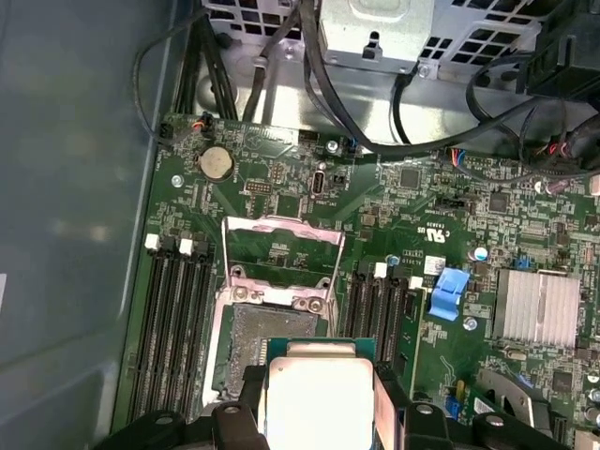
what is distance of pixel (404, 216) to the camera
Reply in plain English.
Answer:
About 236mm from the camera.
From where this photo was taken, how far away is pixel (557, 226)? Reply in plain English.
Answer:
Approximately 234mm.
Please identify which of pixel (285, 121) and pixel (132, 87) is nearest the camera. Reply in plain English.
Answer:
Pixel (132, 87) sits closer.
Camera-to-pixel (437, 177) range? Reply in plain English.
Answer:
Around 237mm.
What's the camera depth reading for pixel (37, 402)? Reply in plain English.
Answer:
I'd say 159mm.
